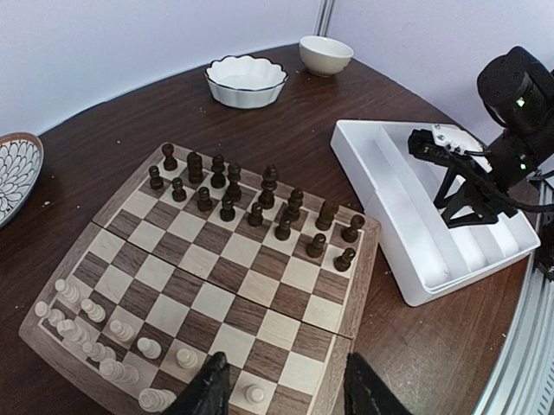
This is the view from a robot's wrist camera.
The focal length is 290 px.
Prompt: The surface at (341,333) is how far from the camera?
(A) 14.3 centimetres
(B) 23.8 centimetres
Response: (B) 23.8 centimetres

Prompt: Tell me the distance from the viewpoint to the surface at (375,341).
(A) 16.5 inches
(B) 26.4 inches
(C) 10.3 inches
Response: (C) 10.3 inches

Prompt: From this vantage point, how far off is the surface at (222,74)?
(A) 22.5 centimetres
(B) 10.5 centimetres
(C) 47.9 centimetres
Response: (C) 47.9 centimetres

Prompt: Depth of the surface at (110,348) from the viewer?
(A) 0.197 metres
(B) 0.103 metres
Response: (A) 0.197 metres

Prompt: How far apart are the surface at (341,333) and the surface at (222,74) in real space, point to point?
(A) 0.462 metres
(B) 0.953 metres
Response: (A) 0.462 metres

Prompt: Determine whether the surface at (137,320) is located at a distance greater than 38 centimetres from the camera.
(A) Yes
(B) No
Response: (B) No

